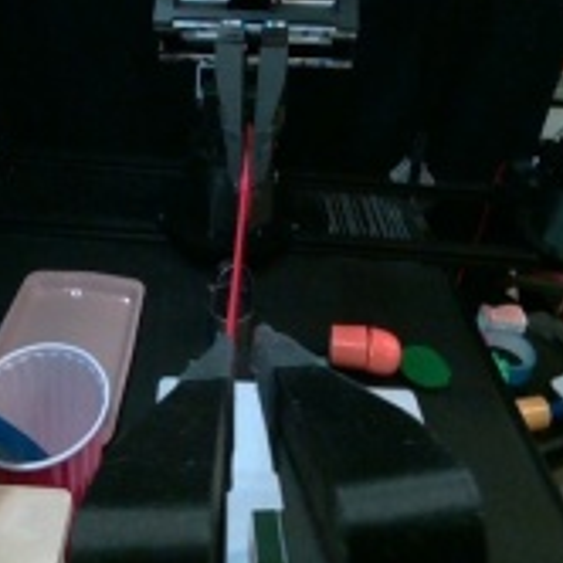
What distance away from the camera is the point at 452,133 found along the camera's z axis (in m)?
0.955

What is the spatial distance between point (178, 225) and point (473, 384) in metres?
0.405

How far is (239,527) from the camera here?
43.5 centimetres

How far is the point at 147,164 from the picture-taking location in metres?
0.889

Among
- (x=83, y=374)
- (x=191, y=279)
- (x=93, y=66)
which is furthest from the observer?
(x=93, y=66)

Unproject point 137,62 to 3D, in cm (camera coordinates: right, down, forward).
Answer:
(-24.0, -27.3, 85.0)

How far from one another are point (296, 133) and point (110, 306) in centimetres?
44.2

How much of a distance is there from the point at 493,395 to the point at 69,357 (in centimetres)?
44.5

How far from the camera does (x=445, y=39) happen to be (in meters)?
0.869

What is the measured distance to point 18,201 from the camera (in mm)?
764

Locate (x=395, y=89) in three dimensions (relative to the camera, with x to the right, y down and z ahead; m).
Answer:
(0.191, -0.244, 0.907)

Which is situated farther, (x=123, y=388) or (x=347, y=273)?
(x=347, y=273)

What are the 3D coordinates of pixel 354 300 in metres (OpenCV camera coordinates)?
(0.091, 0.018, 0.680)

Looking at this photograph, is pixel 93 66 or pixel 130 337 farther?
pixel 93 66

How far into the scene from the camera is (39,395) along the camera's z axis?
39.5 cm

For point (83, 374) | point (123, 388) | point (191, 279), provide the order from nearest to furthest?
1. point (83, 374)
2. point (123, 388)
3. point (191, 279)

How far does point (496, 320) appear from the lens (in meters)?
0.979

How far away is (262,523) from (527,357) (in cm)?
68.4

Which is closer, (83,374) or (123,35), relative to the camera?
(83,374)

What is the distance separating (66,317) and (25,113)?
419mm

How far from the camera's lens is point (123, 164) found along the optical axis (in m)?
0.883

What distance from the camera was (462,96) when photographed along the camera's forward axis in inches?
36.82

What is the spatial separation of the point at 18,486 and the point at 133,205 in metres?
0.531
